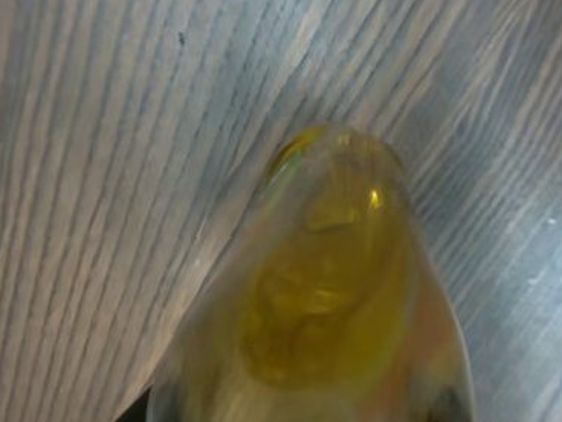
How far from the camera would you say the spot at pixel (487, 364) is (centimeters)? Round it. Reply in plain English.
The estimated depth of the spot at pixel (487, 364) from the camera is 21cm.
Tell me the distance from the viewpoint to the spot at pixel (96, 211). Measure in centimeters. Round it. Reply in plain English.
The estimated depth of the spot at pixel (96, 211) from the camera is 22cm.
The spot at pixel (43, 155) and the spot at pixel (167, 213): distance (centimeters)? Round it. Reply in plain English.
Taking depth into account, the spot at pixel (43, 155) and the spot at pixel (167, 213) are 6cm apart.
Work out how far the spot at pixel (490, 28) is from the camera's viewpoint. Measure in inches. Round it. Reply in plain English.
The estimated depth of the spot at pixel (490, 28) from the camera is 7in.
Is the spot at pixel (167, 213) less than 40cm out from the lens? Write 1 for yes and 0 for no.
1
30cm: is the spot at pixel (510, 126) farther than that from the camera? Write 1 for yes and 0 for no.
0
